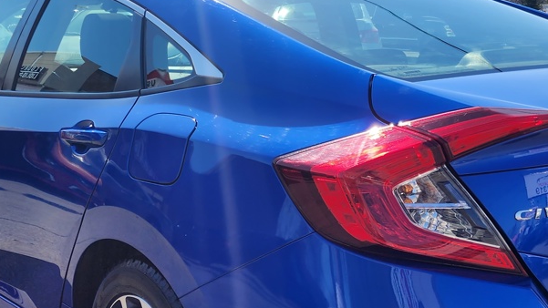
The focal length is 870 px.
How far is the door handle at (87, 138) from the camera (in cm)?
222.4
